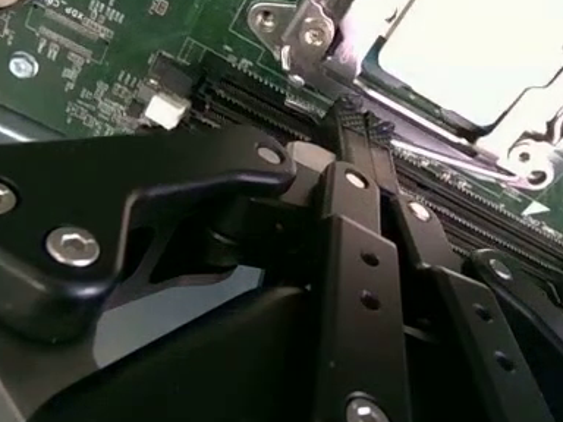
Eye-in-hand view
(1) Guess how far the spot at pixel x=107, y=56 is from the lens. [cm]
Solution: The depth is 16.0 cm.
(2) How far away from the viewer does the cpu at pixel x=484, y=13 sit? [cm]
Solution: About 13.7 cm from the camera.
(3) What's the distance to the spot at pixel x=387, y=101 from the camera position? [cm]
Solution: Depth: 15.7 cm.
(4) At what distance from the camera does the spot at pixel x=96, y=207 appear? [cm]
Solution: It's 8.1 cm away.
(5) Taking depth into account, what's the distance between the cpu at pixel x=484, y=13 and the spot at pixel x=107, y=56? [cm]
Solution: 10.0 cm or so.
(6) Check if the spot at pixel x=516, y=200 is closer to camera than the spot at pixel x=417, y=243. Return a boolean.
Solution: False
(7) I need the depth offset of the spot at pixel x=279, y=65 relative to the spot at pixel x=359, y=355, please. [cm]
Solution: 8.5 cm behind.
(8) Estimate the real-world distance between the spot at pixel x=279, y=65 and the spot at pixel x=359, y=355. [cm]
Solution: They're about 10.3 cm apart.
